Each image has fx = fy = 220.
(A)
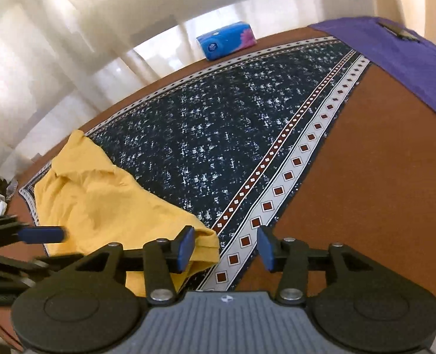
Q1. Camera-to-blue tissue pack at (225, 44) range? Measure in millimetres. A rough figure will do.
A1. 459 mm

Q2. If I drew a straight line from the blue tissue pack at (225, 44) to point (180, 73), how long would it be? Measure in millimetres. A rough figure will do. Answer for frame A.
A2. 141 mm

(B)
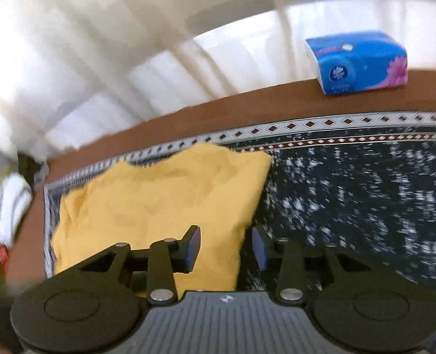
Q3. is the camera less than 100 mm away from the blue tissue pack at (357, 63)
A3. no

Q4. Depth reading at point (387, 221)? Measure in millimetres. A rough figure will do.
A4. 140 mm

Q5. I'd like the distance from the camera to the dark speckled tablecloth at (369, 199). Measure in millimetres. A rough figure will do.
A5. 159 mm

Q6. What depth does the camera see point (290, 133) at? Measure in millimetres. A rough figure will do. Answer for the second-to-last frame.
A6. 264 mm

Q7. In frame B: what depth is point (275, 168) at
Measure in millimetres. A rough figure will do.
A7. 224 mm

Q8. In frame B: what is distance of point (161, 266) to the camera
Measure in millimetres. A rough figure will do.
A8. 71 mm

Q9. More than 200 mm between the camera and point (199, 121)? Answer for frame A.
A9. yes

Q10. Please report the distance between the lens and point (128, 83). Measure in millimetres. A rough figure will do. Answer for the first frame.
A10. 572 mm

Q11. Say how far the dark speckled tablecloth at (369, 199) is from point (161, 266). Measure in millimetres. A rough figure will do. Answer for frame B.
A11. 176 mm

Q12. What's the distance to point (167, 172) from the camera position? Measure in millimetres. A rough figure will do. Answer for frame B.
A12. 281 mm

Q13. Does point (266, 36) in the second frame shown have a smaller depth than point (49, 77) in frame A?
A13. yes

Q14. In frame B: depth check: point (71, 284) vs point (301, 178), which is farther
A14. point (301, 178)

